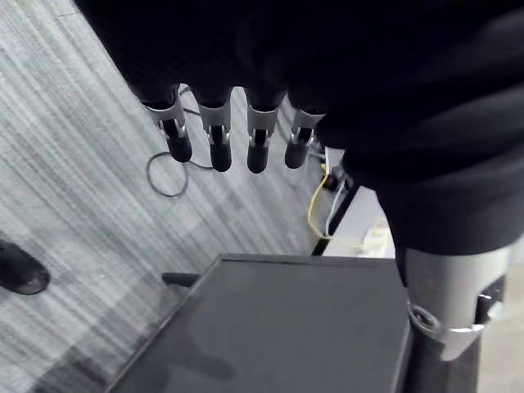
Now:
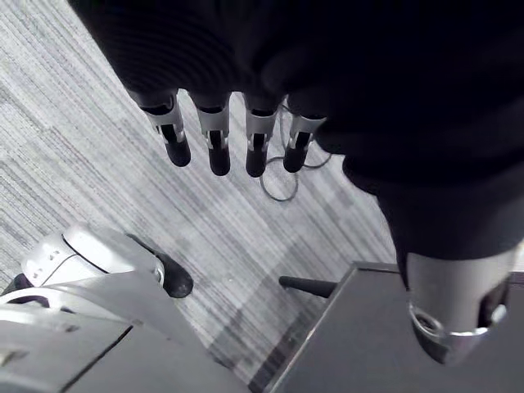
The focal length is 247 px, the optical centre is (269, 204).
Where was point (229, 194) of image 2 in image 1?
[107, 182]
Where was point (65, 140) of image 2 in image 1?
out of view
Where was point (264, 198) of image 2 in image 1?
[150, 192]
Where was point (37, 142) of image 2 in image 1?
out of view
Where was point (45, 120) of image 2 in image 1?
out of view
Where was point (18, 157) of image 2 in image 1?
out of view
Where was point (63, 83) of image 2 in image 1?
out of view
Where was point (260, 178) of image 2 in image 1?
[148, 169]
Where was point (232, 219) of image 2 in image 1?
[110, 209]
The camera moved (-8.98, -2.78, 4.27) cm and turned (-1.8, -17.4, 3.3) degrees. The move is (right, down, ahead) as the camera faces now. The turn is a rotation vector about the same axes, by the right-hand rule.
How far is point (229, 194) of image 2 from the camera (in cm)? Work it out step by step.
Match in image 1: (107, 182)
Lens distortion: small
Without the rotation = (107, 182) rotated by (1.8, 17.4, -3.3) degrees = (198, 184)
Shift in x = 198 − 229 = -31 px
Pixels from centre = 198 − 269 = -71 px
Depth = (focal length × move right − pixels from centre × move ahead) / shift = (247 × (-8.98) − (-71) × 4.27) / (-31) = (-2218.06 − (-303.17)) / (-31) = -1914.89 / (-31) = 61.8 cm
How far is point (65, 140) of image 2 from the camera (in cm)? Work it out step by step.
Match in image 1: out of view, so can't triangulate
Depth by eye ≈ 51.2 cm
